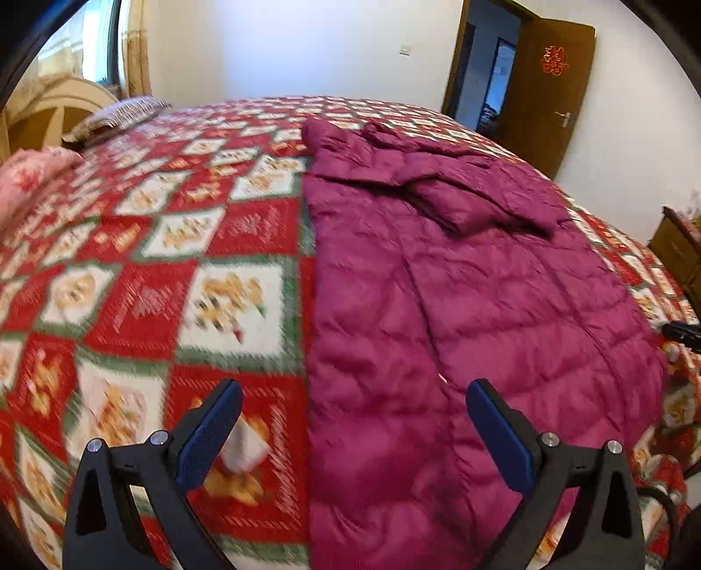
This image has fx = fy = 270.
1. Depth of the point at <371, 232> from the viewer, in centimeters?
Approximately 20 cm.
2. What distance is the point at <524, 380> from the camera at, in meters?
Approximately 0.14 m.
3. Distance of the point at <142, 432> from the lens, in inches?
Approximately 4 in.
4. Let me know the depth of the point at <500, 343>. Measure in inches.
Approximately 6 in.
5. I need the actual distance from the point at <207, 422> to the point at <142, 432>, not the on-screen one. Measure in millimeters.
Approximately 84 mm.
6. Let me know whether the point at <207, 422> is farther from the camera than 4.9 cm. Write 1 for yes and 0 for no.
1
